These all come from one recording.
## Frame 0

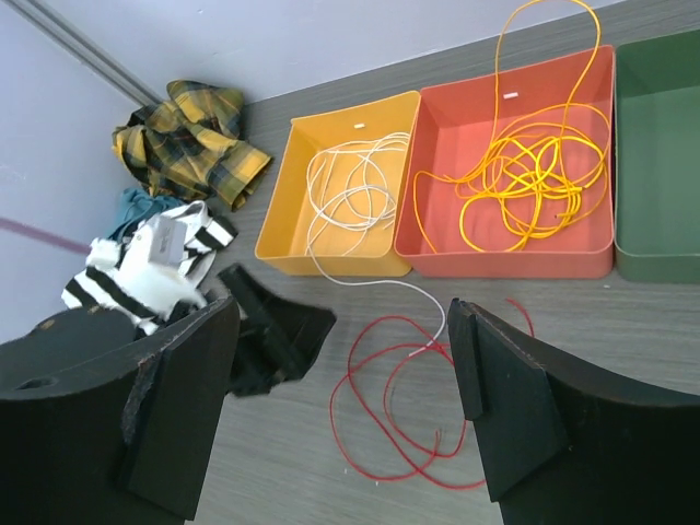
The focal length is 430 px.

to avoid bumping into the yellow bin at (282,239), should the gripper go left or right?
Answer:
Right
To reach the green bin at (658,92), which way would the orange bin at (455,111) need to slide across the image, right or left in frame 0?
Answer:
Right
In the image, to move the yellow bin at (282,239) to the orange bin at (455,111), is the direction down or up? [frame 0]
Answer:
Up
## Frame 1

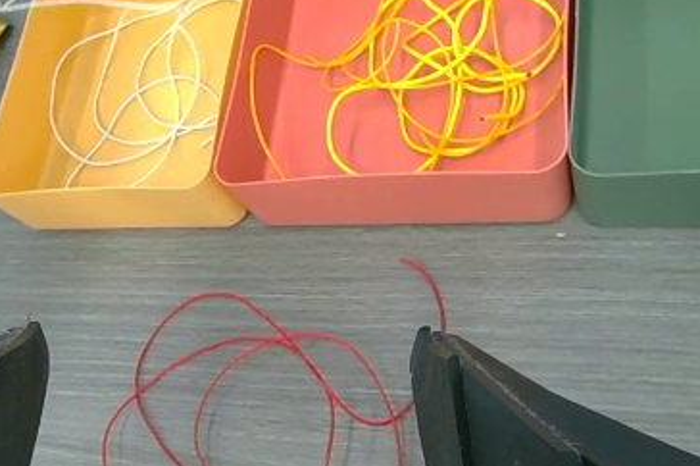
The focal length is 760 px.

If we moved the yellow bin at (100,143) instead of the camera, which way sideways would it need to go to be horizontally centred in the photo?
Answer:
Right
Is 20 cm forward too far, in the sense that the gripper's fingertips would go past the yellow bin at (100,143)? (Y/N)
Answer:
N
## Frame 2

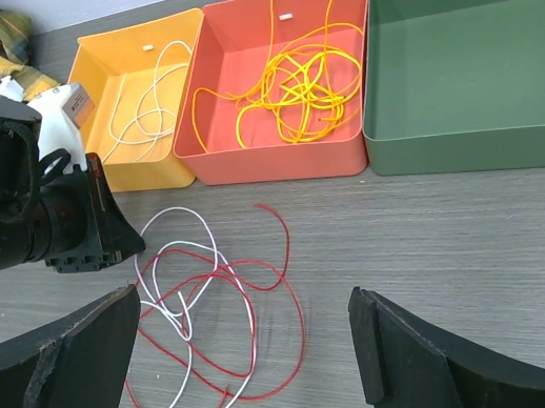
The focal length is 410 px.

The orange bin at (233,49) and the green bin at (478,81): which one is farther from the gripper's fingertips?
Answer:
The orange bin
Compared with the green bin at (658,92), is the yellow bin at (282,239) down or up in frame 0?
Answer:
Down
